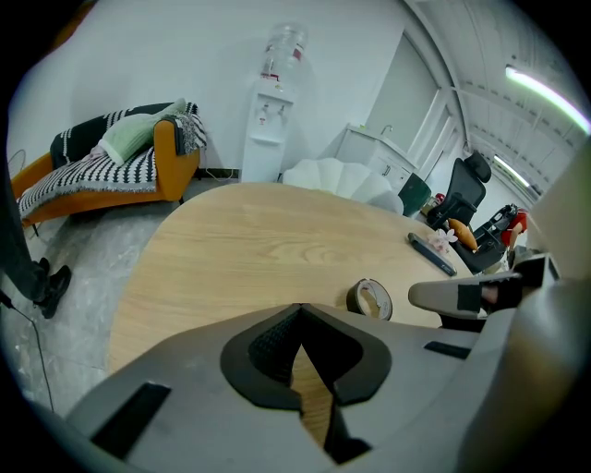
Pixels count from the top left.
Question: Distance from camera: which is greater, point 305,115 or point 428,228?
Answer: Point 305,115.

Question: Give me the direct distance from point 230,176 to point 219,171. Report lengths in centimetres.
Answer: 11.5 centimeters.

Question: What distance is point 369,133 from the camera at in centimetres?
Answer: 103.4 centimeters.

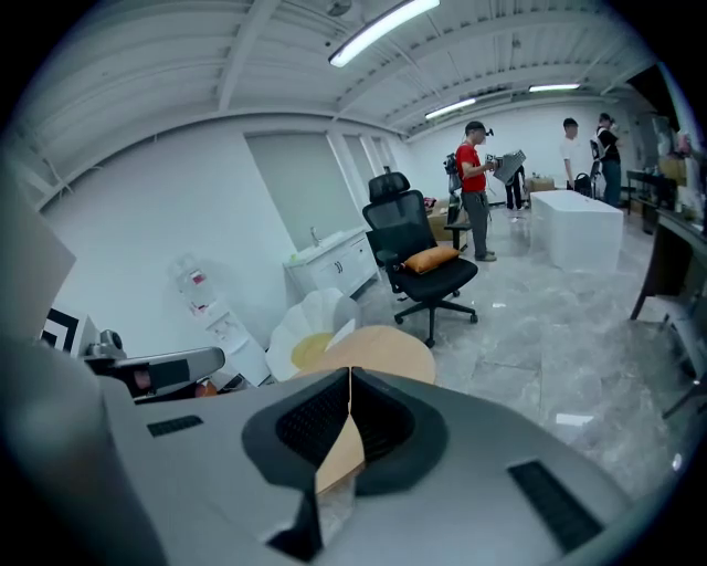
Question: Distance from camera: which is greater, point 295,294 or point 215,273?
Answer: Point 295,294.

Question: Give me the direct distance from point 215,273 to point 306,322. Report lengths in centimetres.
Answer: 99.3 centimeters.

Question: What distance is point 380,278 from the camera at in centimetres?
Answer: 232.2 centimeters.

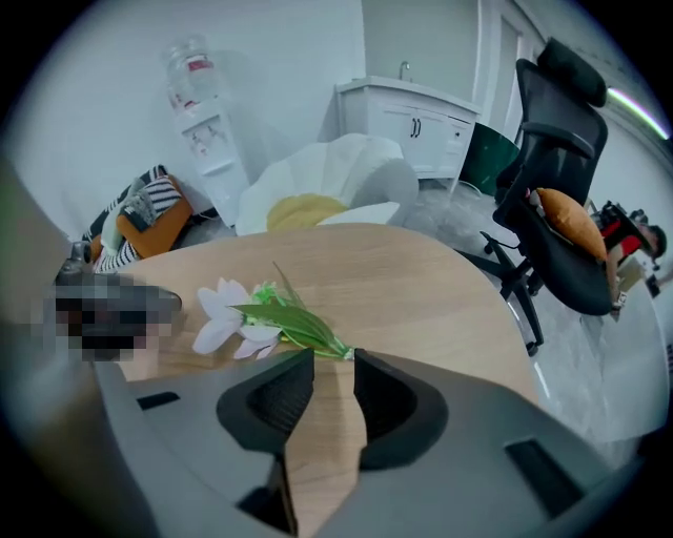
Question: Distance from camera: which is greater, point 376,128 or point 454,294?
Answer: Point 376,128.

Question: Give me the direct distance from point 343,380 to point 454,294. Report lengths in centimetres.
Answer: 15.2 centimeters.

Question: What distance is point 343,380 from the camera at in centimetres?
Answer: 12.1 centimeters.

